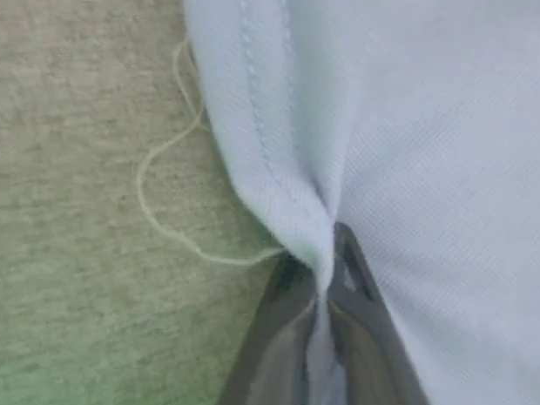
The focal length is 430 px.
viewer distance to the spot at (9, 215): 7.1 cm
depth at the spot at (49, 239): 7.2 cm
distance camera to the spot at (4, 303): 7.1 cm
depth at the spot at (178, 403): 7.5 cm
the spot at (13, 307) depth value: 7.1 cm
